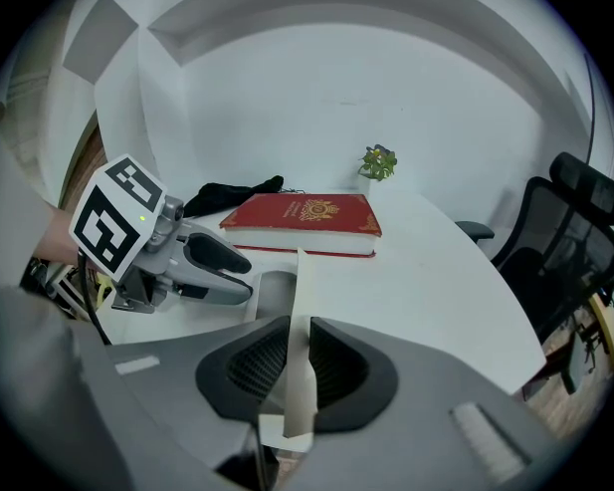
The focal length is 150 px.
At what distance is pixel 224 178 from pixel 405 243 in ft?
2.056

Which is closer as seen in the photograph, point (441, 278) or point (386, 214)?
point (441, 278)

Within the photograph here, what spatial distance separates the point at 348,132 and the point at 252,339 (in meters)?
0.539

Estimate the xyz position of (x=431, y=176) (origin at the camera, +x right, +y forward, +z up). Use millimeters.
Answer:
(454, 433, 250)

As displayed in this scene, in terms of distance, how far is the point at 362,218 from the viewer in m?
0.241

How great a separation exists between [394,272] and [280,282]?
17.0 centimetres

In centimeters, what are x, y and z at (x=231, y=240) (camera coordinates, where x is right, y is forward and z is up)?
(-14.0, 26.0, 0.9)

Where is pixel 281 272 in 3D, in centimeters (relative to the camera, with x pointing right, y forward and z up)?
(-3.8, 21.7, -4.0)

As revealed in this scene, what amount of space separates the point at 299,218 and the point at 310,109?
38.0cm

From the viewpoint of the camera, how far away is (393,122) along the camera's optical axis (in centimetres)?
35.4

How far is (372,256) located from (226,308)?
0.753 feet

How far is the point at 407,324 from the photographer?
14.6 cm

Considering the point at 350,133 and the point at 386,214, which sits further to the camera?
the point at 350,133

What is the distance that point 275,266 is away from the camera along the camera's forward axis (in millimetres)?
231

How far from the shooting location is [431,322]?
14.2 centimetres

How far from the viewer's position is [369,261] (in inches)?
9.12

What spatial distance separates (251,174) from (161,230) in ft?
1.576

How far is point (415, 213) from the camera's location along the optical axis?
35.2 cm

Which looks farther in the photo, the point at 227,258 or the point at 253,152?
the point at 253,152

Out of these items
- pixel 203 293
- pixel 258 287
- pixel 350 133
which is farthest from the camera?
pixel 350 133

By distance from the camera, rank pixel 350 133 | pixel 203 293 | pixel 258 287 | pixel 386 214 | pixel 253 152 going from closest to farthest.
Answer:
1. pixel 203 293
2. pixel 258 287
3. pixel 386 214
4. pixel 350 133
5. pixel 253 152

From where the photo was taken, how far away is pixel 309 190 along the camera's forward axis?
0.500 m

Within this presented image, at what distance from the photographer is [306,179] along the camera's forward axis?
1.659 feet
